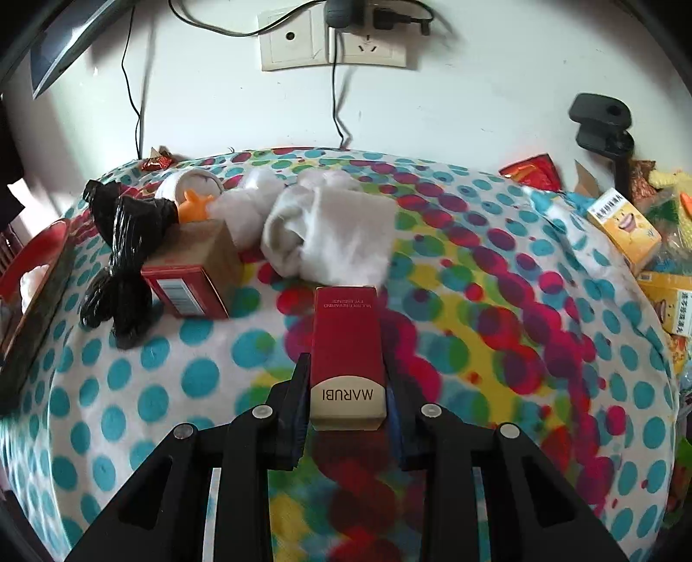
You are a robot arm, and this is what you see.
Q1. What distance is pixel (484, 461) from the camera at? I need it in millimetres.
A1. 62 mm.

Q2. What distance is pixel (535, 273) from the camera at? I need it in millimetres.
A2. 168 mm.

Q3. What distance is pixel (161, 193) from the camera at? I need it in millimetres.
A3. 174 mm.

